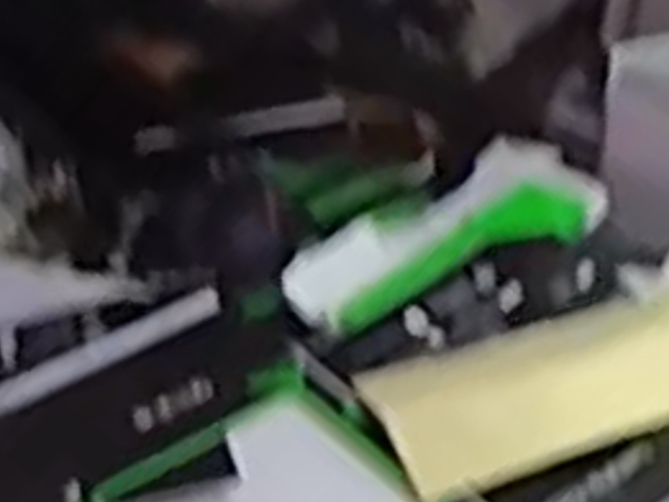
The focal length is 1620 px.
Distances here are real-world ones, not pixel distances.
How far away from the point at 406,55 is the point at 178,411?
502 mm

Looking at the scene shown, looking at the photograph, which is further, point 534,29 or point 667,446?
point 534,29

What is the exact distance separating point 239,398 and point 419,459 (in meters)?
0.095

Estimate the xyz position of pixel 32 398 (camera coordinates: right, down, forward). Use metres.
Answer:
(-0.151, 0.074, 0.802)

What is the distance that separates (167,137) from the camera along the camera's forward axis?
1111 mm

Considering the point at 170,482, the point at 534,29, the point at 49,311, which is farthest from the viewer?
the point at 534,29

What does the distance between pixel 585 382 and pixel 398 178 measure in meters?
0.276

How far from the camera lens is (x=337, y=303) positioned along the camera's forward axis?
34.07 inches

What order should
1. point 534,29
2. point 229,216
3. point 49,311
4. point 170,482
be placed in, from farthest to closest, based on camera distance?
point 534,29, point 229,216, point 49,311, point 170,482

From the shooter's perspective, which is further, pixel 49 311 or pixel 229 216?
pixel 229 216

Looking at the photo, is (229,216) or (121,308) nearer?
(121,308)

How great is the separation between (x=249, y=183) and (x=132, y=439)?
298 millimetres

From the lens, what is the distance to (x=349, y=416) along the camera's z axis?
805 millimetres

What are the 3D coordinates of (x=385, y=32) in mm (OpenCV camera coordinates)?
(37, -163, 1231)

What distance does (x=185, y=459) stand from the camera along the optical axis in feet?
2.513

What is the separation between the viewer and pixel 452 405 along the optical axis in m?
0.798

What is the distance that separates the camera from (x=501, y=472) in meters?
0.757

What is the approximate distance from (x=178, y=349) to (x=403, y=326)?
118 mm

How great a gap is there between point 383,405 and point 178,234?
261 mm

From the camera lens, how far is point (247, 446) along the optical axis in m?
0.773

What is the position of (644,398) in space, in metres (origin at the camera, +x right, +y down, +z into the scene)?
(0.145, 0.070, 0.785)

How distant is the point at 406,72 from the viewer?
4.016 feet

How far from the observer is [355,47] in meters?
1.229
